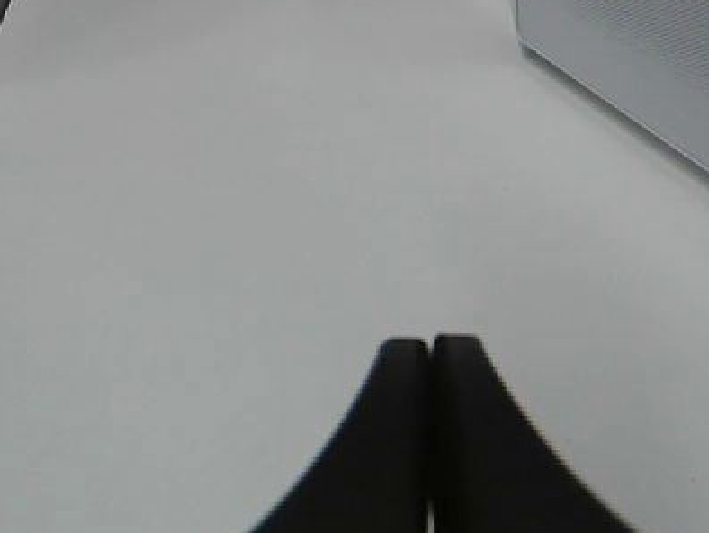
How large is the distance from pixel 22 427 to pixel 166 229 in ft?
0.40

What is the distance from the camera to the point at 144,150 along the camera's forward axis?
1.791 feet

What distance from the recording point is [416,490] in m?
0.09

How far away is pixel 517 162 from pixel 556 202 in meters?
0.04

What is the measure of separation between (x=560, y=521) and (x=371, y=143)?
446 millimetres

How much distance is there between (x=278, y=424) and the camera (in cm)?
41.1

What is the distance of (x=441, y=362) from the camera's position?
10.9 cm

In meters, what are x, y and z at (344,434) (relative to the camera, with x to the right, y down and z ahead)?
(-0.001, 0.017, 0.093)

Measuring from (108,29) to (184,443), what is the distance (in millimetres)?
344

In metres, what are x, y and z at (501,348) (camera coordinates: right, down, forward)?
(0.068, 0.038, 0.412)

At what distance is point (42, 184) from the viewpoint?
542mm

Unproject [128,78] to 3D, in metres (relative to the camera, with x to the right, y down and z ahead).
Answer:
(-0.149, -0.125, 0.594)

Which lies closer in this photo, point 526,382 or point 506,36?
point 526,382

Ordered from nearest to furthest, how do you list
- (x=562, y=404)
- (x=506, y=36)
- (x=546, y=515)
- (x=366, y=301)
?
(x=546, y=515)
(x=562, y=404)
(x=366, y=301)
(x=506, y=36)

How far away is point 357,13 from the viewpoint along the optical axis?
1.954ft

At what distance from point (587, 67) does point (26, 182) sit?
338mm

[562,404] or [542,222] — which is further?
[542,222]

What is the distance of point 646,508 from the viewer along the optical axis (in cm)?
35.7

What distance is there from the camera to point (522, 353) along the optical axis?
408 mm

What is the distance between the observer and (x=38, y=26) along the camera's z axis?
65.1cm

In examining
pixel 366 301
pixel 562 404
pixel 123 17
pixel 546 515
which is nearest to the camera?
pixel 546 515

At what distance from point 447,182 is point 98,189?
205 millimetres

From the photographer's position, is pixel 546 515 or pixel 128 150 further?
pixel 128 150
